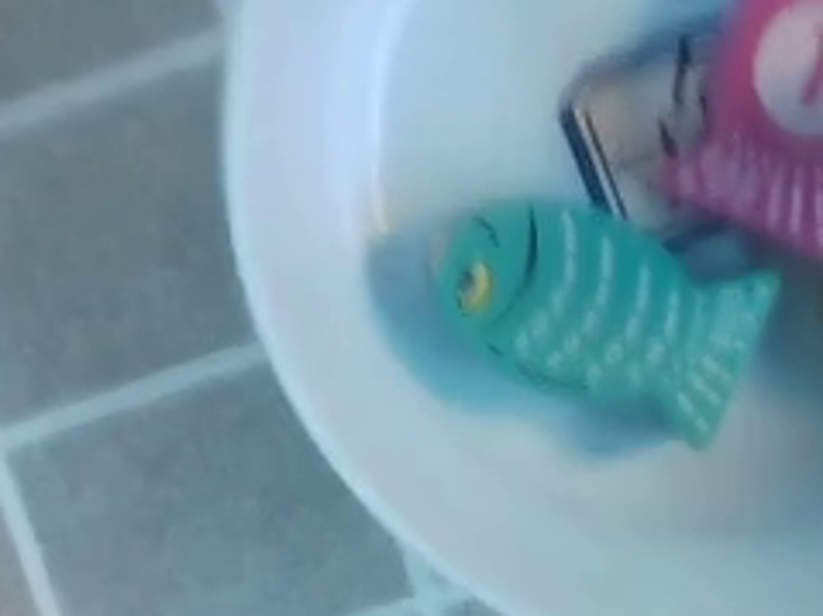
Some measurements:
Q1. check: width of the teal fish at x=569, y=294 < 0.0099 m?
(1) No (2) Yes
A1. 1

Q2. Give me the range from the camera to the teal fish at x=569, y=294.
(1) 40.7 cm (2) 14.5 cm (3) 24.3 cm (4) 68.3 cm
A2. 3

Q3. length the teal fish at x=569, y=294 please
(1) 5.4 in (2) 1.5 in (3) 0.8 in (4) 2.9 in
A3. 2

